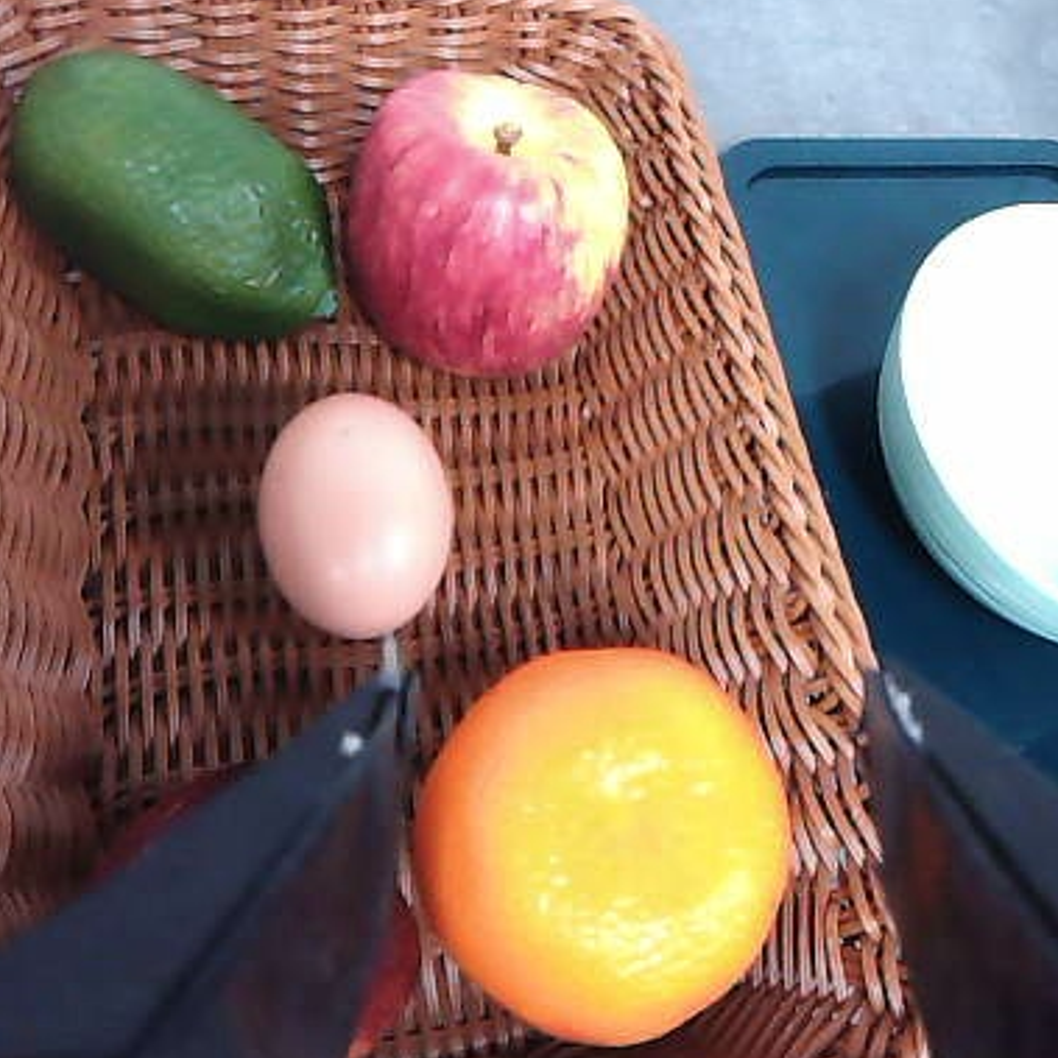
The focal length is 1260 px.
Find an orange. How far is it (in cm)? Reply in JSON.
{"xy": [601, 836], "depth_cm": 24.5}
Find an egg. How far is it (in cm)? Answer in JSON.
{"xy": [353, 492], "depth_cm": 28.4}
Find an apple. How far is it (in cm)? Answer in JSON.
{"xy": [489, 191], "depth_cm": 29.5}
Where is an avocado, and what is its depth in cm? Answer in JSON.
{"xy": [160, 185], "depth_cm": 29.2}
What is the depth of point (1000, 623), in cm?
38.2
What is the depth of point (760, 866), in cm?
25.3
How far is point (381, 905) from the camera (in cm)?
11.2
